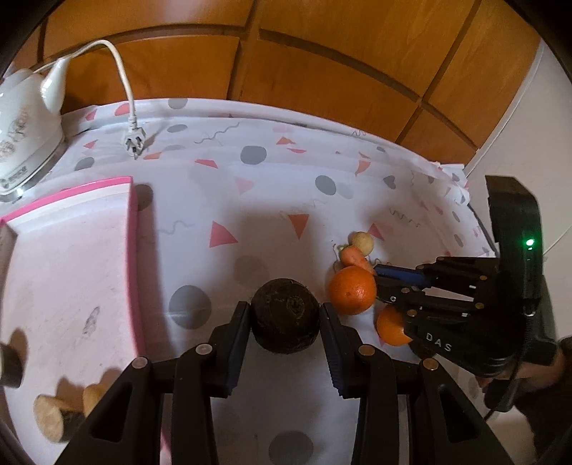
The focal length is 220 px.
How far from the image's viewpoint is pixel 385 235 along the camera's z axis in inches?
10.29

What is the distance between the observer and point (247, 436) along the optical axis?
100 mm

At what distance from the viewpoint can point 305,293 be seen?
12.2 centimetres

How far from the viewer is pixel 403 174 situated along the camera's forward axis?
0.339 m

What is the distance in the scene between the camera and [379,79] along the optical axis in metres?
0.297

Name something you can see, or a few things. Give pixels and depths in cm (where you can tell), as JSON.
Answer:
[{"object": "pink-rimmed tray", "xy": [68, 272]}, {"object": "dark round fruit", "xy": [285, 316], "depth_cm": 11.1}]

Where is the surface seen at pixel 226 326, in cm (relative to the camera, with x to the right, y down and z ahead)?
(-2.6, 3.6, 9.5)

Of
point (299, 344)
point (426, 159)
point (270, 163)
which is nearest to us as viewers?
point (299, 344)

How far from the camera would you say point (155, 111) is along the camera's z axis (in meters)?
0.244

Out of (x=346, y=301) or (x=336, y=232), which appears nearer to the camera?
(x=346, y=301)

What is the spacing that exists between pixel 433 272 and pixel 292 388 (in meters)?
0.150

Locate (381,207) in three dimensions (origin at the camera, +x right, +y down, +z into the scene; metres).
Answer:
(0.142, -0.061, 0.295)

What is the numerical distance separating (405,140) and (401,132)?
0.033 m

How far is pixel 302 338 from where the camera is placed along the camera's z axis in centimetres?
11.1

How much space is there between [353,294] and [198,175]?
18.3cm

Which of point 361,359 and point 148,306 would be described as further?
point 148,306

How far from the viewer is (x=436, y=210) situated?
0.370 metres

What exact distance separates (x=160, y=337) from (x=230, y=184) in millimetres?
162
